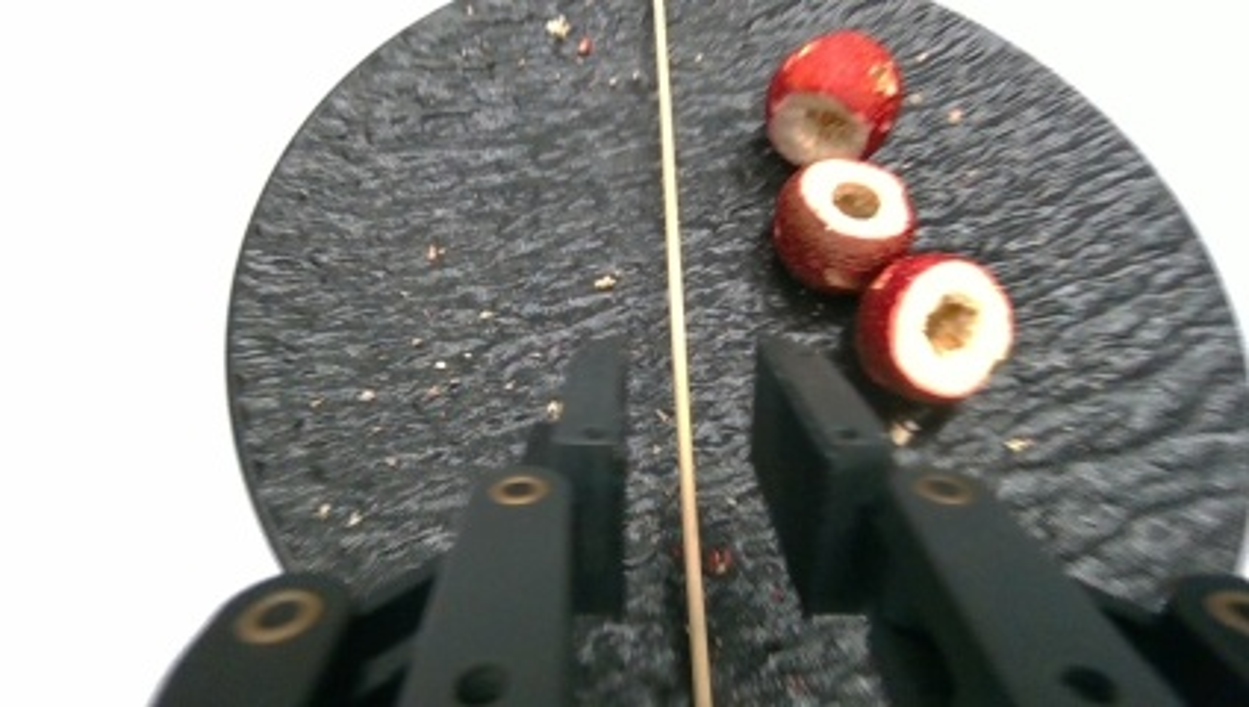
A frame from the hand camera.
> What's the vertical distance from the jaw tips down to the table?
roughly 3.1cm
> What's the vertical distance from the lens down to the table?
roughly 13.4cm
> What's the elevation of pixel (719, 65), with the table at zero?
roughly 1.6cm
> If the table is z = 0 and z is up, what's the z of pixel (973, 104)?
roughly 1.8cm
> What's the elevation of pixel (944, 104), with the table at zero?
roughly 1.7cm
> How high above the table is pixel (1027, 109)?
roughly 2.0cm
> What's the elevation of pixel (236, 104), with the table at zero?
roughly 0.0cm
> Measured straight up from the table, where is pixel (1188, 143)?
roughly 0.0cm
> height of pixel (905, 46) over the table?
roughly 2.0cm
